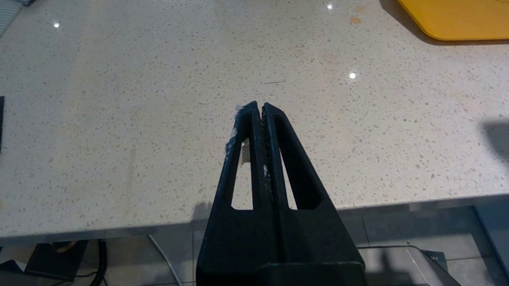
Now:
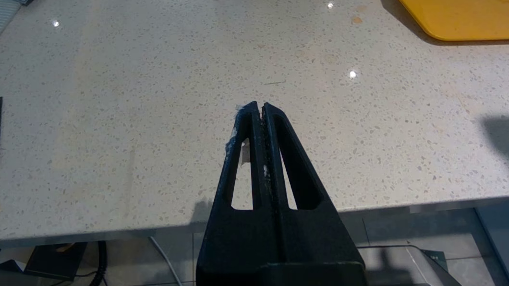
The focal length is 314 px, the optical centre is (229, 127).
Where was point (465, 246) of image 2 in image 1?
[464, 247]
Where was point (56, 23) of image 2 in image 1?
[57, 24]
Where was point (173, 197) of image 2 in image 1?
[173, 195]
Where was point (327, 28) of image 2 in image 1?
[326, 28]
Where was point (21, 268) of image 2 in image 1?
[22, 268]
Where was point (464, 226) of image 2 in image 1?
[463, 227]
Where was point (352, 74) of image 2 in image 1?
[351, 74]
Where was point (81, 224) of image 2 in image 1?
[82, 222]
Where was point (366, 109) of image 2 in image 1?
[365, 108]
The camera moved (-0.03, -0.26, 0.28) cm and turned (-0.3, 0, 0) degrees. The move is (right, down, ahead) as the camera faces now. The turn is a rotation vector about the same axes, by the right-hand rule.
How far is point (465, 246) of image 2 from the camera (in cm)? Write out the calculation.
In image 1: (464, 247)
Lens distortion: small
With the camera's turn undone = (464, 247) rotated by (0.3, 0, 0) degrees = (464, 245)
Disparity in x = 464 - 465 = -1 px, too small to triangulate
Depth by eye ≈ 107.1 cm
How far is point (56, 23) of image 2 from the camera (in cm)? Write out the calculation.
In image 1: (57, 24)
Lens distortion: small
With the camera's turn undone = (57, 24) rotated by (0.3, 0, 0) degrees = (57, 22)
Disparity in x = 57 - 56 = 1 px, too small to triangulate
Depth by eye ≈ 42.0 cm
